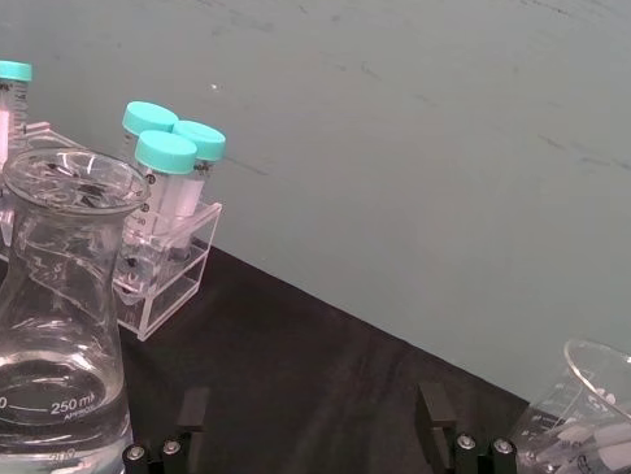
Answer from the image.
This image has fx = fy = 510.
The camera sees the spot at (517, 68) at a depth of 60 centimeters.
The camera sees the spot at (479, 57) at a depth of 60 centimeters.
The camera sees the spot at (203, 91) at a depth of 70 centimeters.
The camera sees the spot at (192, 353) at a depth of 34 centimeters.
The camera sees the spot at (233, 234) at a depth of 78 centimeters.
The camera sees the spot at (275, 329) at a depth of 39 centimeters.
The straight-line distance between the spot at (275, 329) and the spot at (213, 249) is 9 centimeters.
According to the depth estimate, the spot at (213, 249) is 43 centimeters from the camera.
